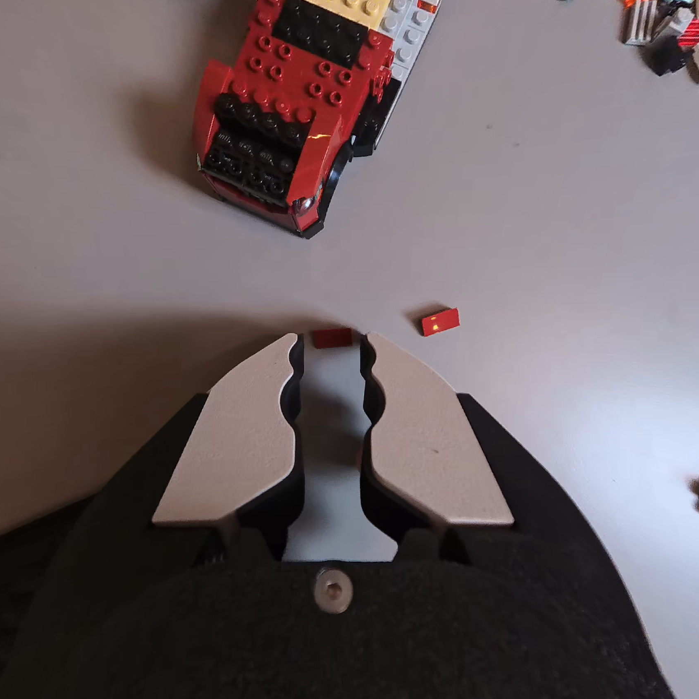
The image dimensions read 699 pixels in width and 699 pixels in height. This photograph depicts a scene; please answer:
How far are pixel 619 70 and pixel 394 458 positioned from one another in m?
0.192

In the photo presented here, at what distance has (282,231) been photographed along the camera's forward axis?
0.488 feet

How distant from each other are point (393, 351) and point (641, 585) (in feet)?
0.512

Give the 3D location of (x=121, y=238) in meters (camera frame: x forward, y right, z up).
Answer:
(0.148, -0.104, 0.051)

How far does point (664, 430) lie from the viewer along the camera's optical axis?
0.150 meters

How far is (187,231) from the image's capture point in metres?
0.148

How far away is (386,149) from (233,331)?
105mm

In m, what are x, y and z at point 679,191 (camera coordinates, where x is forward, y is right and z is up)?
(0.150, 0.139, 0.066)

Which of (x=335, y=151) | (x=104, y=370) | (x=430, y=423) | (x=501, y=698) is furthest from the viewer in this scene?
(x=104, y=370)

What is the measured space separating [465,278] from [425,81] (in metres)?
0.087

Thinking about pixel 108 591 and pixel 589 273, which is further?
pixel 589 273

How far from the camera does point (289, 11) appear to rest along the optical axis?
0.402ft

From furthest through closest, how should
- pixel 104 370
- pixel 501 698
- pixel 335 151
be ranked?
pixel 104 370 > pixel 335 151 > pixel 501 698

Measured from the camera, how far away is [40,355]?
0.482ft

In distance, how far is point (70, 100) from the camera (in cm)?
14.8

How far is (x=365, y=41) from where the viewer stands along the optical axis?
0.405ft

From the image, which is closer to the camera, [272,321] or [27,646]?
[27,646]

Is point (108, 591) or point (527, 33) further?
point (527, 33)

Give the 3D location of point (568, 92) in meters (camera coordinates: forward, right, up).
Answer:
(0.150, 0.093, 0.109)

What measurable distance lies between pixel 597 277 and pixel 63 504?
0.262 meters

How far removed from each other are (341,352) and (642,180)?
5.81 inches

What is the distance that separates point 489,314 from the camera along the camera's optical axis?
0.149 meters

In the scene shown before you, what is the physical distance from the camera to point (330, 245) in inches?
5.86
